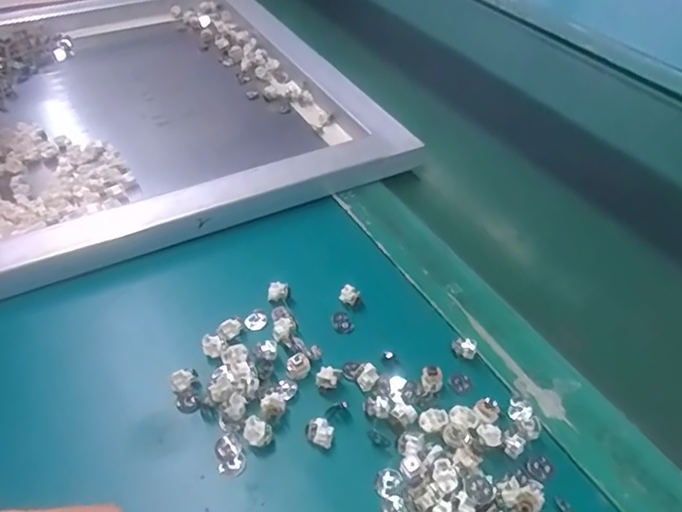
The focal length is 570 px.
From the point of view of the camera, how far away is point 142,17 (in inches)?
31.21

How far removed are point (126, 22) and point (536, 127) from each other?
57.3 cm

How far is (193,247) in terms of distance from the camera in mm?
462

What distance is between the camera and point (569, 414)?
34.9cm

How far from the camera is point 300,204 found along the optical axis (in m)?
0.491

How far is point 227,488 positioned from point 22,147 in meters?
0.401

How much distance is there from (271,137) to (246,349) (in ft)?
0.964

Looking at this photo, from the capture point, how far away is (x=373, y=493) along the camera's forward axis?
1.031 ft

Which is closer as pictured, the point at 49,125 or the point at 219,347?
the point at 219,347

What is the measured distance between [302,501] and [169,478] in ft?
0.248

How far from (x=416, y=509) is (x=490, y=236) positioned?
24.5 cm

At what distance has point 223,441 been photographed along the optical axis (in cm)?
33.0

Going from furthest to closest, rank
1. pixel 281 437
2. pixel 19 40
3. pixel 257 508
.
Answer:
pixel 19 40 → pixel 281 437 → pixel 257 508

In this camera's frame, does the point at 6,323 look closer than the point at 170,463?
No

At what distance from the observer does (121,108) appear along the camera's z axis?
2.008 ft

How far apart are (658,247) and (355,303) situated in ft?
0.873

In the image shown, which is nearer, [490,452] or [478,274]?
[490,452]

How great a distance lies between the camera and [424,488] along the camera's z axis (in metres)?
0.300

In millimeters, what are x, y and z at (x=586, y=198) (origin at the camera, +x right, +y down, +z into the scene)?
(222, -52, 513)

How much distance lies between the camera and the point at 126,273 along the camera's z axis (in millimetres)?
443

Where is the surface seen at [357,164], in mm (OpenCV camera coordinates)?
(15, -81, 503)

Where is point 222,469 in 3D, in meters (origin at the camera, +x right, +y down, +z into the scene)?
(-0.068, 0.121, 0.322)

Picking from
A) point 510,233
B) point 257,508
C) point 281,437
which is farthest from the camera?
point 510,233
